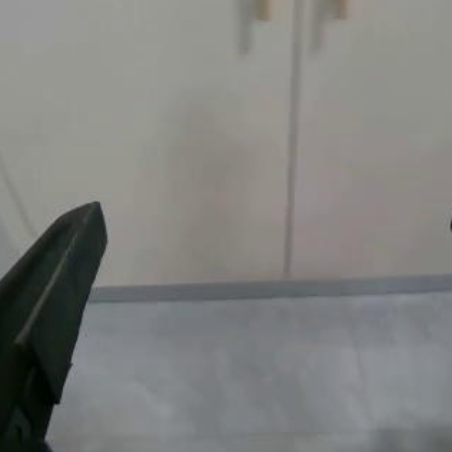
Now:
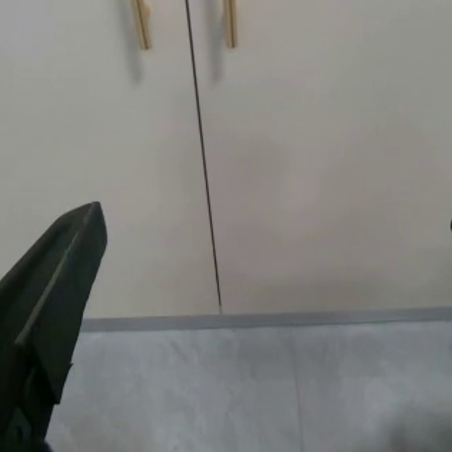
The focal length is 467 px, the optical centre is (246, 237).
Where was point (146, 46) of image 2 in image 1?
[264, 18]
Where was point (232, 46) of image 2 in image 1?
[340, 17]
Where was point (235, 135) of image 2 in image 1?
[326, 101]
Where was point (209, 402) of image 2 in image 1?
[275, 363]
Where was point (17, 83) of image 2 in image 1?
[139, 51]
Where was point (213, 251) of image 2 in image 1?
[290, 215]
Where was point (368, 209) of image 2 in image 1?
[435, 174]
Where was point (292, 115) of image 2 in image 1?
[379, 83]
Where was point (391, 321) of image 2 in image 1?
[438, 290]
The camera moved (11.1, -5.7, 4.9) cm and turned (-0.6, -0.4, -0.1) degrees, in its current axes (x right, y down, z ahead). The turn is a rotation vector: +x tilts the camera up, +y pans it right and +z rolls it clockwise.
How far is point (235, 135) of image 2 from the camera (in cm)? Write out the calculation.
Match in image 1: (326, 101)
Lens distortion: small
Without the rotation = (326, 101) rotated by (0.6, 0.4, 0.1) degrees = (330, 96)
Disparity in x = 330 − 235 = 95 px
Pixels from centre = 330 − 246 = 84 px
Depth = (focal length × move right − pixels from centre × move ahead) / disparity = (467 × 11.1 − 84 × 4.9) / 95 = (5183.7 − 411.6) / 95 = 4772.1 / 95 = 50.2 cm
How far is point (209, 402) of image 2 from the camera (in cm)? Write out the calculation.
Match in image 1: (275, 363)
Lens distortion: small
Without the rotation = (275, 363) rotated by (0.6, 0.4, 0.1) degrees = (278, 358)
Disparity in x = 278 − 209 = 69 px
Pixels from centre = 278 − 246 = 32 px
Depth = (focal length × move right − pixels from centre × move ahead) / disparity = (467 × 11.1 − 32 × 4.9) / 69 = (5183.7 − 156.8) / 69 = 5026.9 / 69 = 72.9 cm
